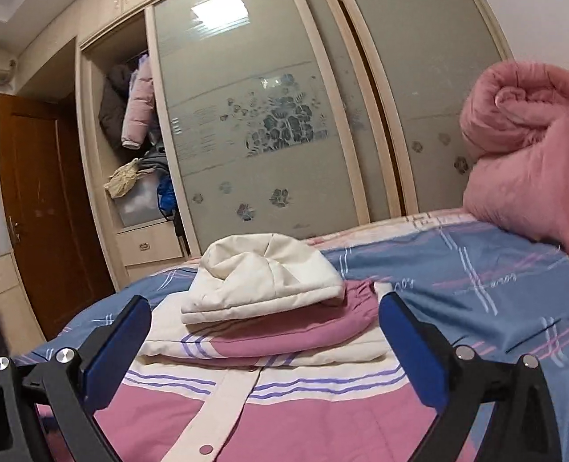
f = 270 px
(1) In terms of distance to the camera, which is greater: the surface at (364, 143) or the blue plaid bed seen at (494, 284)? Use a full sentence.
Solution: From the camera's viewpoint, the farther of the surface at (364, 143) and the blue plaid bed seen at (494, 284) is the surface at (364, 143).
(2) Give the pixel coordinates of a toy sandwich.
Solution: I can't spot any toy sandwich.
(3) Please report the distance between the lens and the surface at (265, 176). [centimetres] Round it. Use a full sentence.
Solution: The camera is separated from the surface at (265, 176) by 113 cm.
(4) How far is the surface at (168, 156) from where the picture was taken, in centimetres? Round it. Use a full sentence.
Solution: From where the picture was taken, the surface at (168, 156) is about 115 cm away.
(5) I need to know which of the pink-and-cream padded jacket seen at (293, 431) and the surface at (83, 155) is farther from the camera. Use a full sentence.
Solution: Depth comparison of the pink-and-cream padded jacket seen at (293, 431) and the surface at (83, 155): the farther is the surface at (83, 155).
